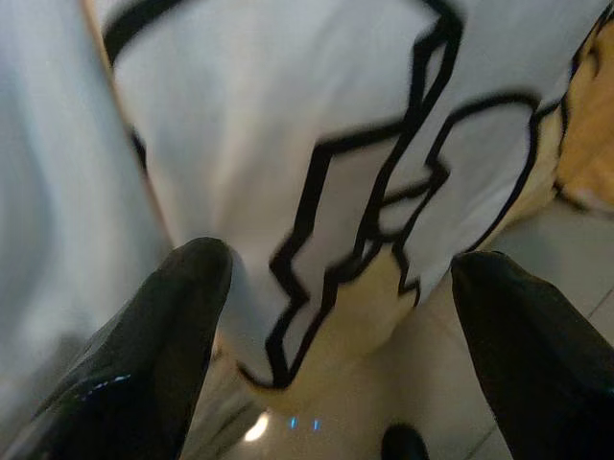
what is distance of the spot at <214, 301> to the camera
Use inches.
3.5 inches
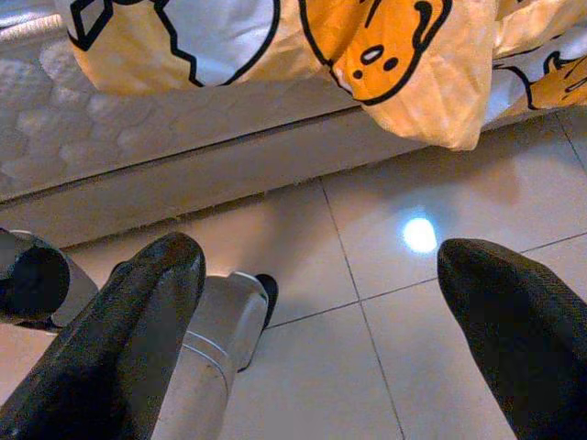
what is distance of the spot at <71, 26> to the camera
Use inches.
10.4 inches
